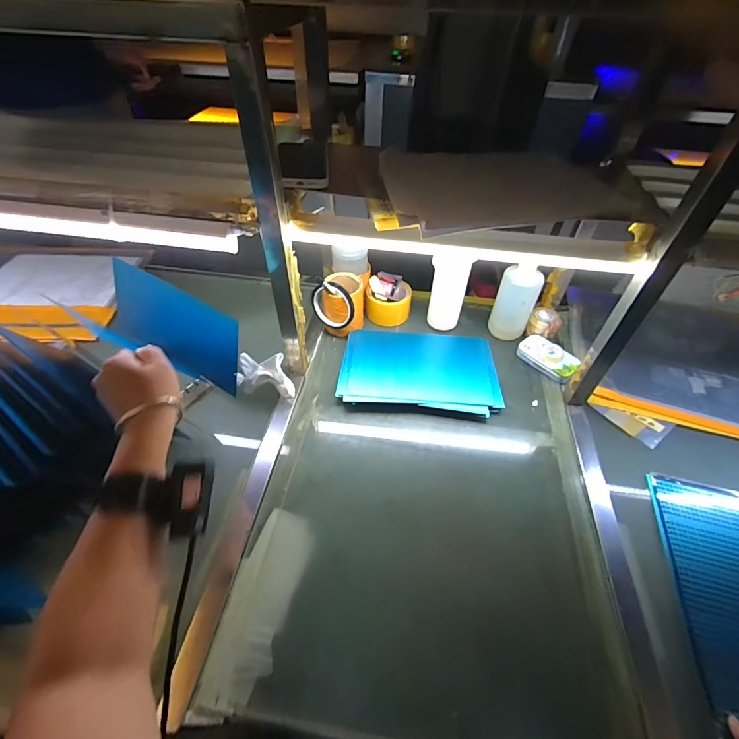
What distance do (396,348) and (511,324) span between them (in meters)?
0.235

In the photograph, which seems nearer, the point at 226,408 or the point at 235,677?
the point at 235,677

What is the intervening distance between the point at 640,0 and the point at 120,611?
1.911m

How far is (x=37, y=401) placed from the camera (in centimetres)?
45.6

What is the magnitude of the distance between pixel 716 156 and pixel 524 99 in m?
1.512

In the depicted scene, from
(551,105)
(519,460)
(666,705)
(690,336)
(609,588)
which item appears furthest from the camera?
(551,105)

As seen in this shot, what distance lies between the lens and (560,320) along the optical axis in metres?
0.795

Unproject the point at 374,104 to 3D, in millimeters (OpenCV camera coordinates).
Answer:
(17, -900, 1284)

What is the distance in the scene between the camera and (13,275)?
83.7 cm

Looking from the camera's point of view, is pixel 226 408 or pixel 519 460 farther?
pixel 226 408

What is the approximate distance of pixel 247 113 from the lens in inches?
15.47

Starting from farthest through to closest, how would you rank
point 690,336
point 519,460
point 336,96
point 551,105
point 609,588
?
point 336,96 → point 551,105 → point 690,336 → point 519,460 → point 609,588

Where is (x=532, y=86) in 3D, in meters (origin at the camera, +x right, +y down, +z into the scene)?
(0.642, -1.119, 1.492)

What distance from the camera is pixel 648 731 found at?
1.277 ft

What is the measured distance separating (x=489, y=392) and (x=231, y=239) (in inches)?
18.80

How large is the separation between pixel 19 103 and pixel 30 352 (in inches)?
50.44

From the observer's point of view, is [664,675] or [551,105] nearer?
[664,675]

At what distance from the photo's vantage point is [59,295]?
79.2 centimetres

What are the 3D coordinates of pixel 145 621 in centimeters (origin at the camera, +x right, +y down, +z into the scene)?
(-18.0, 20.2, 30.3)

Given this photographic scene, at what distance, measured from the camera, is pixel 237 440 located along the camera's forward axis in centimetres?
86.2

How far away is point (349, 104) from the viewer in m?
1.377

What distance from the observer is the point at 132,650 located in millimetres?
286

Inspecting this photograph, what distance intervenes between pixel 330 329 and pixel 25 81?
4.567 feet
